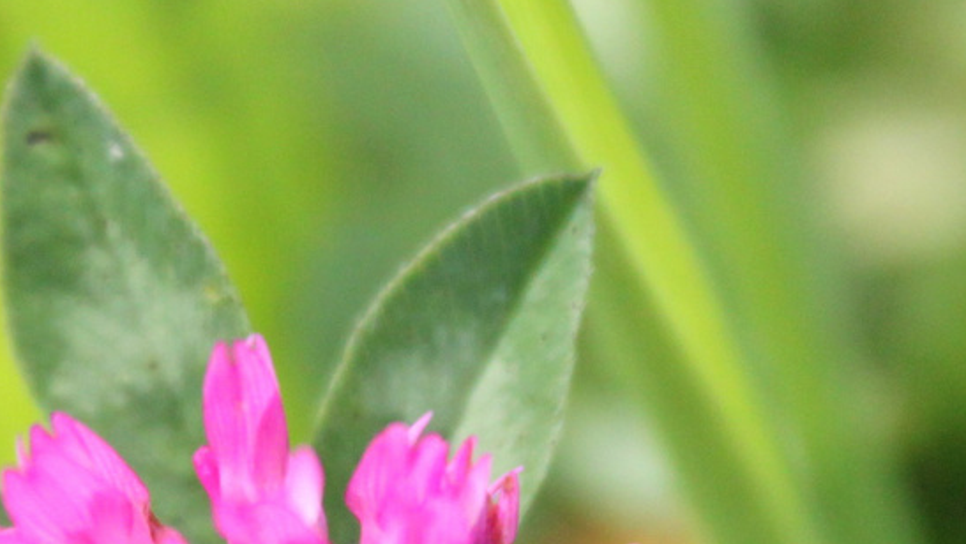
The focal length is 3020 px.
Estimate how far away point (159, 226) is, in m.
0.091
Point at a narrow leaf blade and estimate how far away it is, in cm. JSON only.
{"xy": [108, 283], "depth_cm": 9.2}
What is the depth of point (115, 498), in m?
0.081
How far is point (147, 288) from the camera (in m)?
0.092
